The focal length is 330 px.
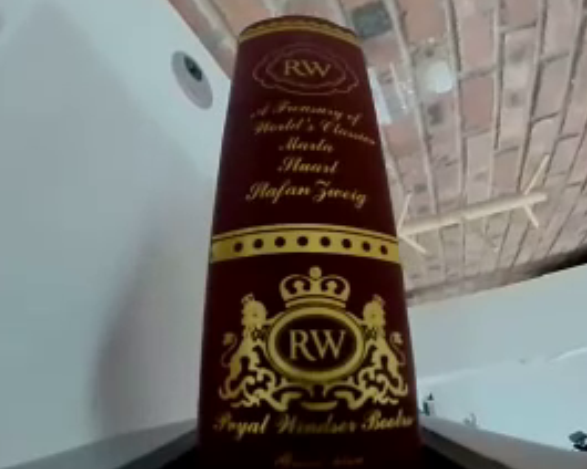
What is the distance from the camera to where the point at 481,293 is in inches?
38.88

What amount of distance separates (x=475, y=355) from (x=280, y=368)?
106.8cm

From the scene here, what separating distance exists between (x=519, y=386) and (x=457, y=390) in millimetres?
391

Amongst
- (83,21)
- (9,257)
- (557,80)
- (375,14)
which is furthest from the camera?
(557,80)

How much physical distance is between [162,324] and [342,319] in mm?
148

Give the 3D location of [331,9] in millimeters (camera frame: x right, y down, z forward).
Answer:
(38, -242, 325)

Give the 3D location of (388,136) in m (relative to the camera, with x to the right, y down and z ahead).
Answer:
(0.144, -0.152, 0.492)

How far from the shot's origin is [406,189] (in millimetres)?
612

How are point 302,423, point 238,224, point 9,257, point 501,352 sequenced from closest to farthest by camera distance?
point 302,423, point 238,224, point 9,257, point 501,352

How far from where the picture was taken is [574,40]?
331 mm

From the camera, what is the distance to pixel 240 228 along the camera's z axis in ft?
0.30

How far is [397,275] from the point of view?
0.304 ft

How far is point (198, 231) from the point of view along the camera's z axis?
0.25m

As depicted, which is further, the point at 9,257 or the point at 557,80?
the point at 557,80

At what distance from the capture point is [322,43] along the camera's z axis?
111 mm

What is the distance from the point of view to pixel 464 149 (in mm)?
520

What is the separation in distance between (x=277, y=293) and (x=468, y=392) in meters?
2.22

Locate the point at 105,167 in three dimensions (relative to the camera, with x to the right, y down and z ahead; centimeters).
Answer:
(-10.9, -4.0, 18.1)

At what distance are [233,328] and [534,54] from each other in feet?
1.66

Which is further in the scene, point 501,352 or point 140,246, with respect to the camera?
point 501,352

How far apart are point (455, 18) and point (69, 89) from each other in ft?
1.27

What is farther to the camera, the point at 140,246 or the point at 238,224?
the point at 140,246

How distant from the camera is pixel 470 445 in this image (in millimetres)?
73
